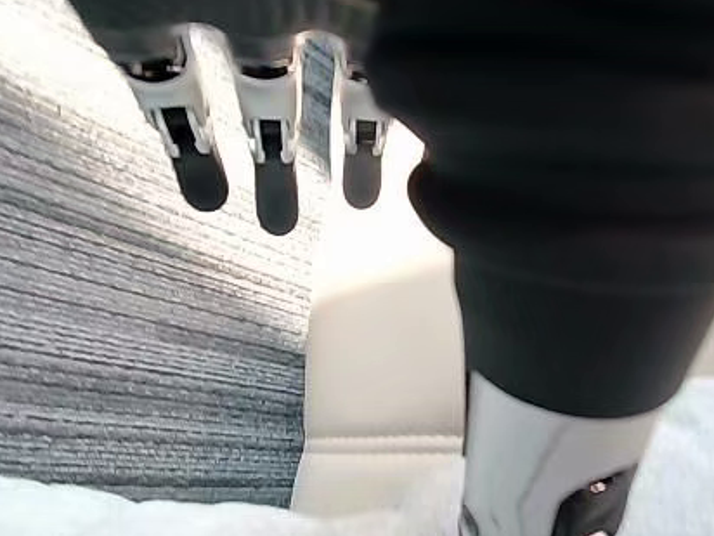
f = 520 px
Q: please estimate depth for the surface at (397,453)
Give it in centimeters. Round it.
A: 28 cm
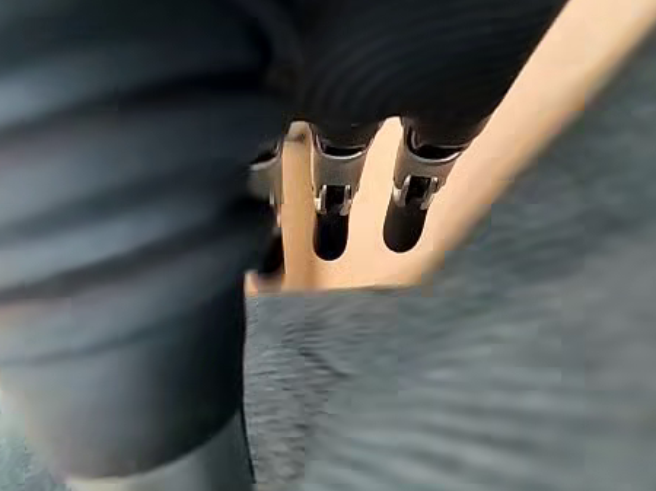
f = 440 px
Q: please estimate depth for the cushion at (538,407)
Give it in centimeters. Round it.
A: 5 cm
